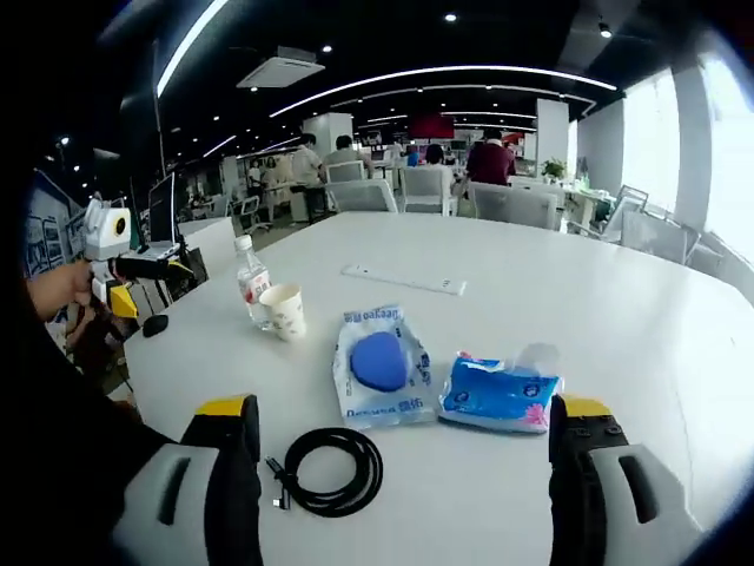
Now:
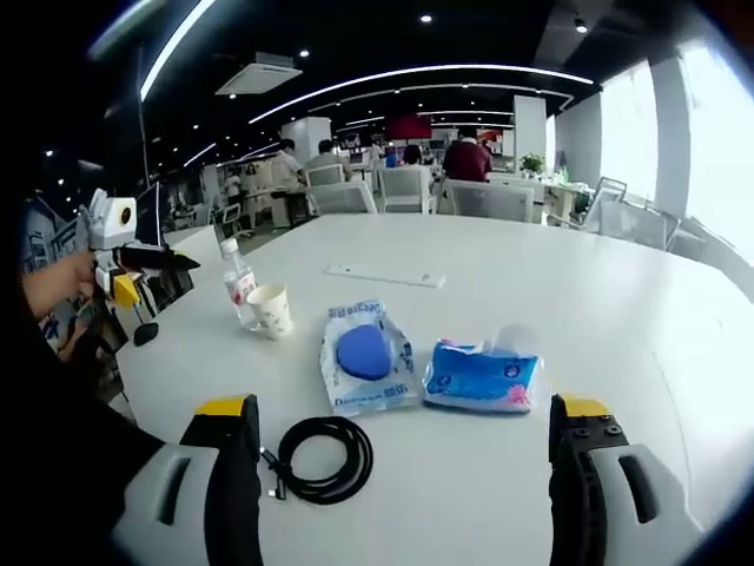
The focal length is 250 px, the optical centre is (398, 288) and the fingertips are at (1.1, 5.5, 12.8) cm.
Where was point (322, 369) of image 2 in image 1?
[334, 377]
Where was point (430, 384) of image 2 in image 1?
[447, 401]
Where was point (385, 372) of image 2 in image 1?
[400, 383]
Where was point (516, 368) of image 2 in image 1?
[536, 387]
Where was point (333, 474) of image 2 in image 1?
[341, 488]
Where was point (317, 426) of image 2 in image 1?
[326, 437]
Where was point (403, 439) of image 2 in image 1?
[416, 453]
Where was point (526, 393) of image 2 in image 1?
[543, 413]
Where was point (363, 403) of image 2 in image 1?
[376, 417]
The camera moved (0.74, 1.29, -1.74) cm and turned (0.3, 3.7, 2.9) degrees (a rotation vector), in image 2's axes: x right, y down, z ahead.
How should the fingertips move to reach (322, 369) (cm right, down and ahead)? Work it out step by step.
Same point in image 1: (334, 377)
Lens distortion: small
With the camera's turn undone = (334, 377) rotated by (-0.3, -3.7, -2.9) degrees = (321, 384)
Parallax in y = 384 − 369 = 15 px
Pixels from centre = 384 − 288 = 96 px
Depth = (focal length × move down − pixels from centre × move ahead) / parallax = (250 × 1.29 − 96 × (-1.74)) / 15 = (322.5 − (-167.04)) / 15 = 489.54 / 15 = 32.6 cm
Right of the camera ≈ -10.6 cm
Down from the camera ≈ 11.4 cm
From the fingertips = (right, down, depth) − fingertips = (-10.6, 11.4, 32.6) − (1.1, 5.5, 12.8) = (-11.7, 5.9, 19.8) cm
If I closed now, would that point be between the fingertips? no
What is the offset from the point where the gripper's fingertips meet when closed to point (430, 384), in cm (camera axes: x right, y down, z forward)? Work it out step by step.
Same point in image 1: (447, 401)
Lens distortion: too large to triangulate
Depth ≈ 28.9 cm
Right of the camera ≈ 4.0 cm
Down from the camera ≈ 11.9 cm
From the fingertips = (right, down, depth) − fingertips = (4.0, 11.9, 28.9) − (1.1, 5.5, 12.8) = (2.9, 6.4, 16.1) cm
If I closed now, would that point be between the fingertips? no
